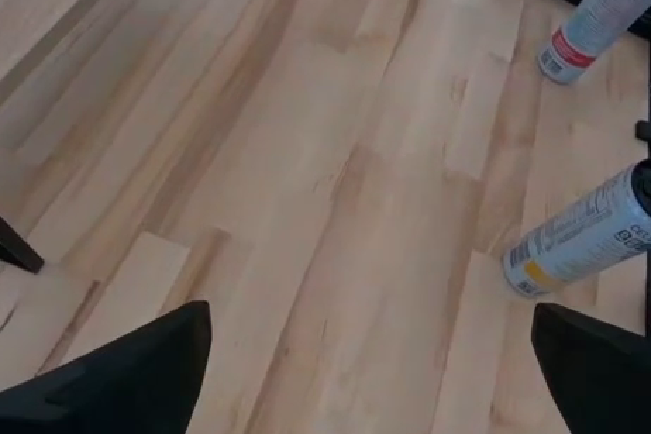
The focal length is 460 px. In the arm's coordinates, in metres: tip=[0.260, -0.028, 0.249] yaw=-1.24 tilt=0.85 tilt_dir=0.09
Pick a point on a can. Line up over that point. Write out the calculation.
Can: pixel (640, 210)
Going straight down, the gripper lands at: (263, 431)
Error right in the image ≈ 0.215 m
Error up in the image ≈ 0.123 m
Image right, in the arm's axes = (cos(yaw), sin(yaw)) = (cos(-1.24), sin(-1.24)) = (0.325, -0.946)
Image up, in the arm's axes = (-sin(yaw), cos(yaw)) = (0.946, 0.325)
Move = error right × image right + error up × image up = 0.215 × (0.325, -0.946) + 0.123 × (0.946, 0.325) = (0.186, -0.163) m
Goal = tip + move = (0.260, -0.028) + (0.186, -0.163) = (0.446, -0.191) m
Length of the move = √(0.186² + (-0.163)²) = 0.247 m
Lined up to begin with (within 0.02 m)? 0.247 ≥ 0.02, so no
